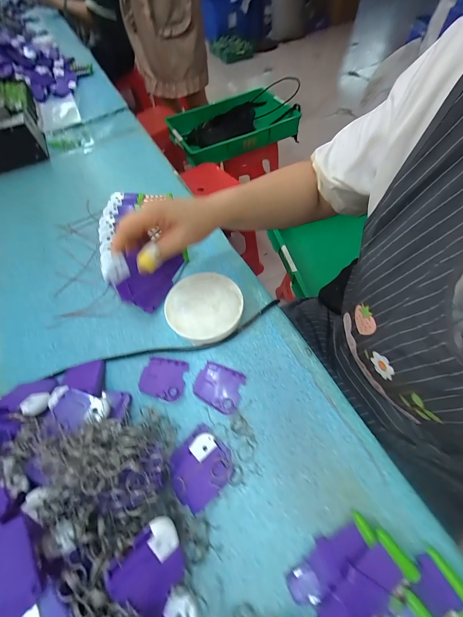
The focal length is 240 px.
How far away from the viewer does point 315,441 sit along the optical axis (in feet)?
0.87

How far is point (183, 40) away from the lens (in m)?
1.10

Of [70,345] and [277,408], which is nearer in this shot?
[277,408]

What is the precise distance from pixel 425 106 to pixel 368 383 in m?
0.33

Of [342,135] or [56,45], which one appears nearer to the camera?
[342,135]

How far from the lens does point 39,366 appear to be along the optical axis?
0.32 metres

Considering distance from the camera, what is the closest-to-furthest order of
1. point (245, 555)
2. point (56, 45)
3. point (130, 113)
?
point (245, 555), point (130, 113), point (56, 45)

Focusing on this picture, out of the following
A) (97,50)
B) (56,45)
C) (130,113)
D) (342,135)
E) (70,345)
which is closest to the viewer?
(342,135)

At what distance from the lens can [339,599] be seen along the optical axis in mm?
196

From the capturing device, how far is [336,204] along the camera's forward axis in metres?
0.34

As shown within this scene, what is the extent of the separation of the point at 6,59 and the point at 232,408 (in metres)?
1.23

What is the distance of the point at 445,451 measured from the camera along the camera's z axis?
29.6 cm

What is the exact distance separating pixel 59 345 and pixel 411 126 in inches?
19.01

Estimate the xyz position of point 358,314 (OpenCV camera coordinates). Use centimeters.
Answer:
(16.9, 0.8, 31.5)

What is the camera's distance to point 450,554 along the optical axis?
0.702 feet

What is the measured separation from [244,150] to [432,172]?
41.12 inches

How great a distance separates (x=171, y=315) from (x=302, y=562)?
284 millimetres

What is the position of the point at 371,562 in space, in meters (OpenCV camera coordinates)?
(0.124, 0.224, 0.208)

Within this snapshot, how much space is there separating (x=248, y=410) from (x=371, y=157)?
321 millimetres

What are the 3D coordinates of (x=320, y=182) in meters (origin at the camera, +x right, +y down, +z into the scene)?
(0.125, -0.177, 0.331)

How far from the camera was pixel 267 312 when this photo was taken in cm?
34.2

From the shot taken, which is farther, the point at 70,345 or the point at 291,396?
the point at 70,345

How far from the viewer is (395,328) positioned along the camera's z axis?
0.808ft
